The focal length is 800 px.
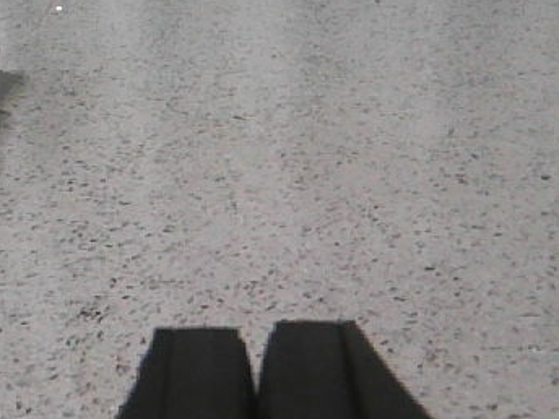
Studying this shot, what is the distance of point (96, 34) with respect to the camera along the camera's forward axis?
1.449ft

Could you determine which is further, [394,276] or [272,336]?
[394,276]

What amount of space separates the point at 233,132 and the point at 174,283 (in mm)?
104

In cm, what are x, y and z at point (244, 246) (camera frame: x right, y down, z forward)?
(-1.2, 1.2, 26.8)

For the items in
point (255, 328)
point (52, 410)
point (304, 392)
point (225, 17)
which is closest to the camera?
point (304, 392)

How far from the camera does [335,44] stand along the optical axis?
41.9 centimetres

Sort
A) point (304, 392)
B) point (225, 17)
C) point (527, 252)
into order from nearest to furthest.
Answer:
point (304, 392) < point (527, 252) < point (225, 17)

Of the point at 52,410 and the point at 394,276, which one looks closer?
the point at 52,410

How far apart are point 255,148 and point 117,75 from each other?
10.6 centimetres

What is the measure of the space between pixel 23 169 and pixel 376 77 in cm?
17.0

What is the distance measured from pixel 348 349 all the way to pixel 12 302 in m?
0.169

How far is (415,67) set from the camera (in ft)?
1.285

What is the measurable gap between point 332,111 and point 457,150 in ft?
0.198

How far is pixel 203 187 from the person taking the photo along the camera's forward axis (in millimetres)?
300

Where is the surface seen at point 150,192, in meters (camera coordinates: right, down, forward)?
(-0.048, -0.006, 0.297)

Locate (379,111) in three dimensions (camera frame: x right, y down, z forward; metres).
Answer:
(0.044, -0.043, 0.351)

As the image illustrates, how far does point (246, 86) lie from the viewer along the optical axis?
37.6cm

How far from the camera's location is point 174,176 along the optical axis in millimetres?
308

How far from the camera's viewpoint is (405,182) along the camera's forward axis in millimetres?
301

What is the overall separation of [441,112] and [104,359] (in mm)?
191

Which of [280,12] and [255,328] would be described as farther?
[280,12]

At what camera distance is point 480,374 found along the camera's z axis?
0.218m

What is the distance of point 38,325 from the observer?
0.775 feet
